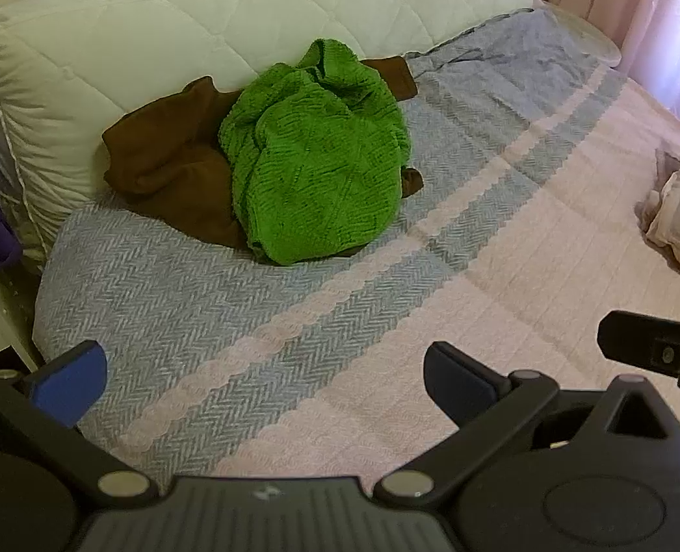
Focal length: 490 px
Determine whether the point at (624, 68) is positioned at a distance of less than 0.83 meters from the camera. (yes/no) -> no
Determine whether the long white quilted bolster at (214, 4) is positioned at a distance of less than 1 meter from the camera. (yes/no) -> yes
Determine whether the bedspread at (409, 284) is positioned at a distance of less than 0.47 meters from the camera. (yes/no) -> no
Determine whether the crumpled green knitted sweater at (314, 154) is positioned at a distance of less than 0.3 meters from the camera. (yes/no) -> no
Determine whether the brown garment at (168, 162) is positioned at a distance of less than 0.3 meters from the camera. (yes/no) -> no
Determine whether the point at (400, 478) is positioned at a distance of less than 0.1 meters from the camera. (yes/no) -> yes
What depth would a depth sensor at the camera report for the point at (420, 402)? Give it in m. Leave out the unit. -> 0.535
